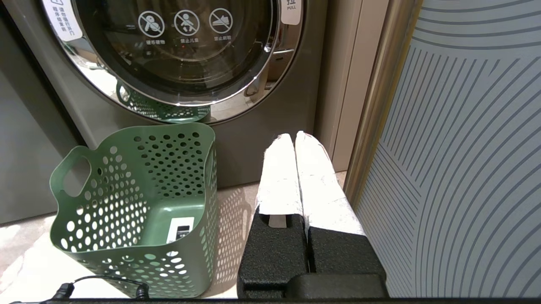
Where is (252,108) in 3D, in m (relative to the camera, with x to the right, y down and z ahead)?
(-0.049, -0.121, 0.753)

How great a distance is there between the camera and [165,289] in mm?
591

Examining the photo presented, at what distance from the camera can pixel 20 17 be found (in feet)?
1.762

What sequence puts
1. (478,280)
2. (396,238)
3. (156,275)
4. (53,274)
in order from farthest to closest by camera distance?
(53,274) > (156,275) > (396,238) > (478,280)

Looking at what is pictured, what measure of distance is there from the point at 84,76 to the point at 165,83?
172 mm

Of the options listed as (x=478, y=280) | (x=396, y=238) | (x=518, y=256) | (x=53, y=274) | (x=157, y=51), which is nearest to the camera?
(x=518, y=256)

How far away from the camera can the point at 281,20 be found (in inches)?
24.63

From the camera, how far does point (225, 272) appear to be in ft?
2.400

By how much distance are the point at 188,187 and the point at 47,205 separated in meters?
0.435

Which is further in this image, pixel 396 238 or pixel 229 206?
pixel 229 206

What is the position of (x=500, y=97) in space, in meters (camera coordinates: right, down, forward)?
(0.221, -0.053, 0.260)

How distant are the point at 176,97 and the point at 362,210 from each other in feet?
1.652

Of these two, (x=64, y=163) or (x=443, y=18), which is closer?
(x=443, y=18)

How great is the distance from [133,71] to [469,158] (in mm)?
660

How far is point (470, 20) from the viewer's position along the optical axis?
26.8 cm

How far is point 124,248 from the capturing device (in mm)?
438

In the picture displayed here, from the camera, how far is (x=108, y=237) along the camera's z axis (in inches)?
25.58

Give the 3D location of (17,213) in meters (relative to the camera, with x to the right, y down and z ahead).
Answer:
(-0.771, 0.186, 0.826)

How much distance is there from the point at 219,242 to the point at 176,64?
49.9 centimetres

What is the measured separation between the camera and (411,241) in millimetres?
411

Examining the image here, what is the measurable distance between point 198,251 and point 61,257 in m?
0.518

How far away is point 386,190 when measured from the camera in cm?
41.4

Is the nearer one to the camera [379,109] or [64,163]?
[379,109]
